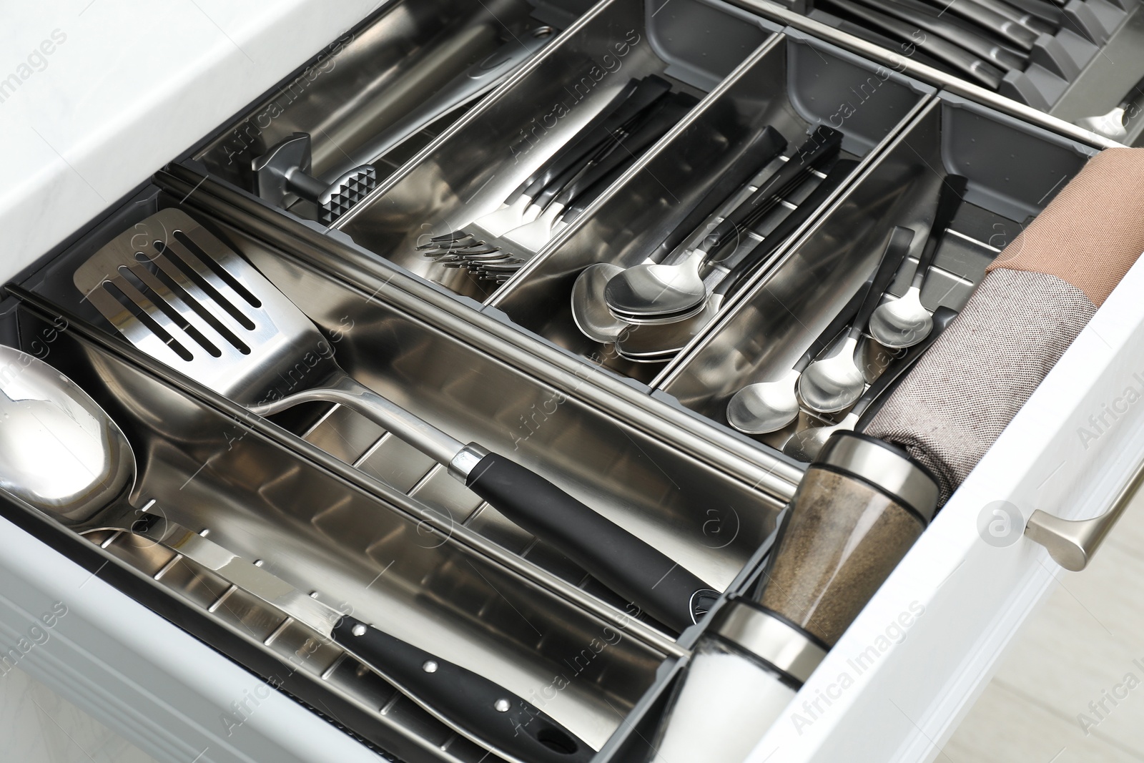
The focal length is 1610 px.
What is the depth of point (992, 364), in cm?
67.7
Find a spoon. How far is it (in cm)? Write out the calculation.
Position in the image: (686, 274)
Opposite edges: (618, 317), (840, 134)
Size in the image = √((840 - 618)² + (317 - 134)²) = 288 px
True size ≈ 14.8 cm
Depth = focal length · true size / size in the image = 1610 · 14.8 / 288 = 82.7 cm
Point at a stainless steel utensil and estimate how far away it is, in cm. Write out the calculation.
Position in the image: (299, 365)
Opposite edges: (102, 251), (706, 603)
Size in the image = √((706 - 102)² + (603 - 251)²) = 699 px
True size ≈ 34.3 cm
Depth = focal length · true size / size in the image = 1610 · 34.3 / 699 = 79.0 cm
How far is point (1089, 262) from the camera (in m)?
0.703
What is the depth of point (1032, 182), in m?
0.839
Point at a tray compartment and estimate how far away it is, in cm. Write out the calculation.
Position in the image: (483, 417)
Opposite edges: (77, 246), (752, 549)
Size in the image = √((752 - 77)² + (549 - 246)²) = 740 px
True size ≈ 35.6 cm
Depth = focal length · true size / size in the image = 1610 · 35.6 / 740 = 77.5 cm
